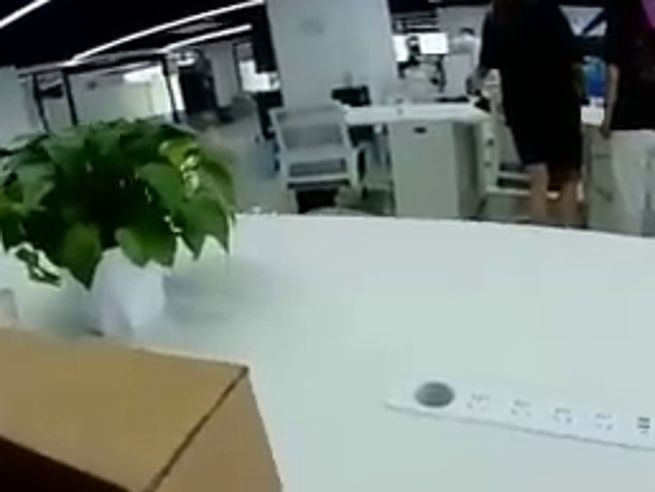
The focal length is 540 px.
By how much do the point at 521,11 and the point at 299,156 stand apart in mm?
1674

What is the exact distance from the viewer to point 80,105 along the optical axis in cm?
563.9

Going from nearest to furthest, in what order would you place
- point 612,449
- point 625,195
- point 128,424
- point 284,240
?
point 128,424 < point 612,449 < point 284,240 < point 625,195

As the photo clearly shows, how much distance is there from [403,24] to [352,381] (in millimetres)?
6470

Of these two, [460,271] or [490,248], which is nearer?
[460,271]

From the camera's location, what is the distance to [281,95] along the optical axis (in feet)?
18.967

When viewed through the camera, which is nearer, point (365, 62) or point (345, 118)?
point (345, 118)

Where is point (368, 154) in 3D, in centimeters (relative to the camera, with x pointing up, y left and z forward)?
(62.1, -28.6, 362.0)

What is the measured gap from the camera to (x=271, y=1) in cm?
545.8

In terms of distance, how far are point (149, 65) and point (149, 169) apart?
582.3 centimetres

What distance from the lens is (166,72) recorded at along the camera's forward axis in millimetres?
5840

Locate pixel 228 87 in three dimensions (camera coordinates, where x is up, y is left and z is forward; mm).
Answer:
(1845, 1075, 5974)

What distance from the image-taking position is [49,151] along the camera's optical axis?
0.578 m

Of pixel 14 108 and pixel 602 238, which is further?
pixel 14 108

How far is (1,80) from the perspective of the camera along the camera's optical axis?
5.406 meters

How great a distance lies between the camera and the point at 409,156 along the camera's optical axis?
3201 mm

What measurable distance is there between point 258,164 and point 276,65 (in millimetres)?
1501

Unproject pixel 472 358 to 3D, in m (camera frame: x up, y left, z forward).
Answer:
(-0.117, -0.162, 0.571)

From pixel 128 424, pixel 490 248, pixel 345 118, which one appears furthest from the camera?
pixel 345 118

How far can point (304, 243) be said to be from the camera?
1011 millimetres

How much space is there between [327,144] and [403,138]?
498mm

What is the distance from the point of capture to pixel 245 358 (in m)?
0.612

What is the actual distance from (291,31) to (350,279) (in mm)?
5228
